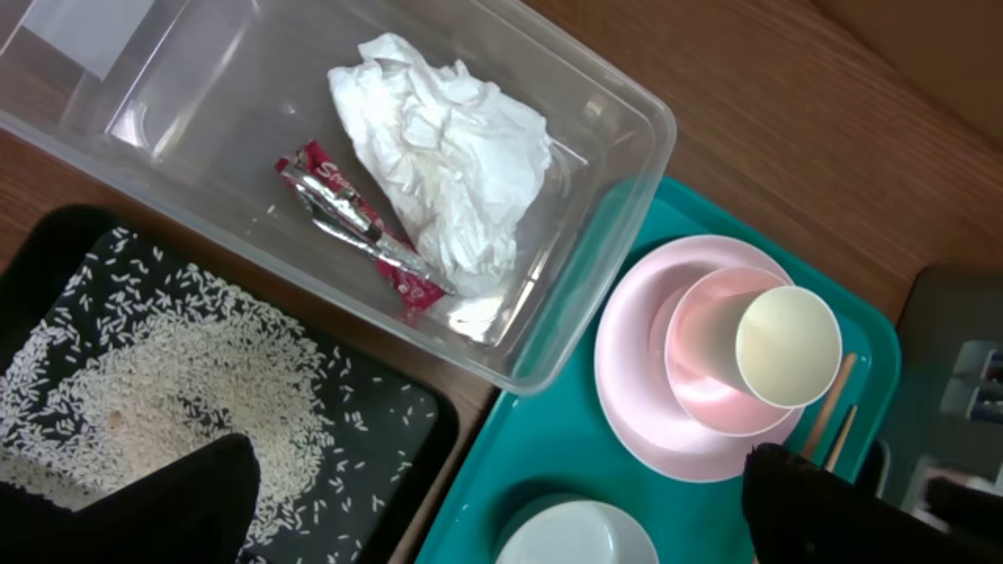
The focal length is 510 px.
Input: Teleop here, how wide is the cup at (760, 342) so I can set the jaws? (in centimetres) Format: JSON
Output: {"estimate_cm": 6.7}
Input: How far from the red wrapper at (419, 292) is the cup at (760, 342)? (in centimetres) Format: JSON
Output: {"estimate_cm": 22.5}
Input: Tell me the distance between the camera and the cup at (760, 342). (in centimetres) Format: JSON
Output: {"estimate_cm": 32.6}
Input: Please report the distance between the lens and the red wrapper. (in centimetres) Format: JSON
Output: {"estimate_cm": 34.3}
